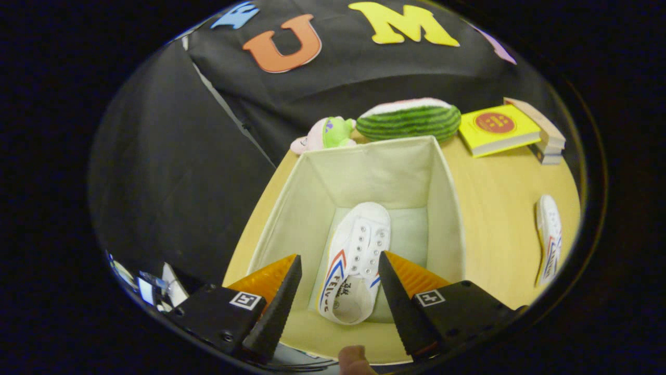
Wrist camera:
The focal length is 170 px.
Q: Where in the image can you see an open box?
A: (445,208)
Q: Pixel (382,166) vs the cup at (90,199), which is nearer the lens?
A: I can't tell, because I don't see any cup.
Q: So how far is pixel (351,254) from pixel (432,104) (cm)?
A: around 41.5 centimeters
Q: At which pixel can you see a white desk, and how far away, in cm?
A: This photo doesn't show any white desk.
